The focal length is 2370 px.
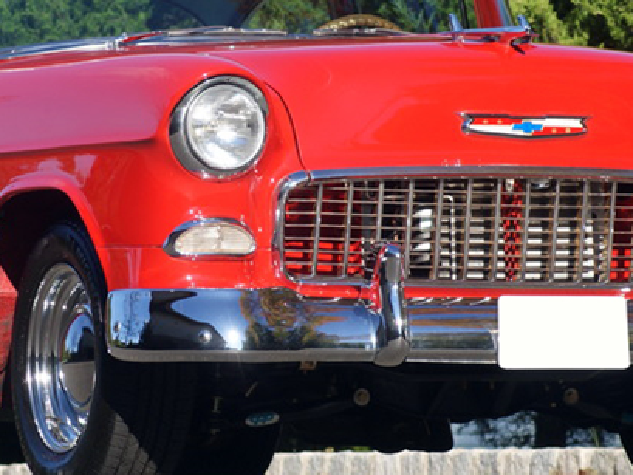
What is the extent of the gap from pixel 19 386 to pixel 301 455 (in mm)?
5381

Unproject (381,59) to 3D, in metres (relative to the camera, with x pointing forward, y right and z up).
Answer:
(6.22, 0.17, 0.47)

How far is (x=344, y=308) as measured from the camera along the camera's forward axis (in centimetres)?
591

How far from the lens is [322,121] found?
599 cm

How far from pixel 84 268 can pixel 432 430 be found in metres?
1.25

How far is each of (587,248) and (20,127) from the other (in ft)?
5.09

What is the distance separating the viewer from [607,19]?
46.5ft

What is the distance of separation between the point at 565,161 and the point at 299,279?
0.80m

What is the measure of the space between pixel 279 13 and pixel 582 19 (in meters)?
7.24

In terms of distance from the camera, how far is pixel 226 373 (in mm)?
6114

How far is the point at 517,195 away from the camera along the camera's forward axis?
20.5ft

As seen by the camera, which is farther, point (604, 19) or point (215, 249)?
point (604, 19)

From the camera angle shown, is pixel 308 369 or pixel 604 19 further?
pixel 604 19

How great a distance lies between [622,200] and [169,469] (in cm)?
145

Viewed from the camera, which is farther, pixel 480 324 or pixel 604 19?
pixel 604 19

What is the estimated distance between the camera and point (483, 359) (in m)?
5.93

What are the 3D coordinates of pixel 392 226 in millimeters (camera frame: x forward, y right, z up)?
(6131, 196, 28)

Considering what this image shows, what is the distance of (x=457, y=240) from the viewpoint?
6.18 metres

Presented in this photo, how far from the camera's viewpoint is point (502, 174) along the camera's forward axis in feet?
20.3

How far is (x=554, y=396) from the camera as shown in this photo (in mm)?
6571

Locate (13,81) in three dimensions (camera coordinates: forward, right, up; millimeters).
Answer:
(6462, -832, 429)
